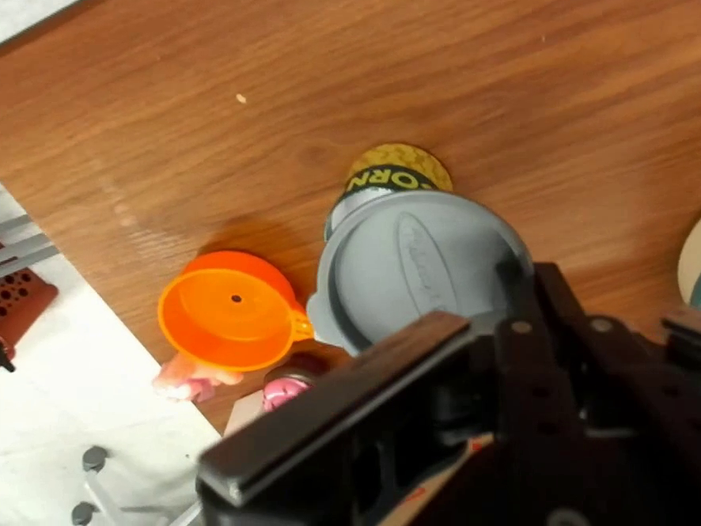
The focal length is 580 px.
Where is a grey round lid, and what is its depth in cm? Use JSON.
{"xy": [415, 251], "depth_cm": 17.7}
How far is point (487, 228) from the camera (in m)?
0.170
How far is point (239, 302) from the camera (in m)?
0.401
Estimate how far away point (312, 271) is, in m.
0.384
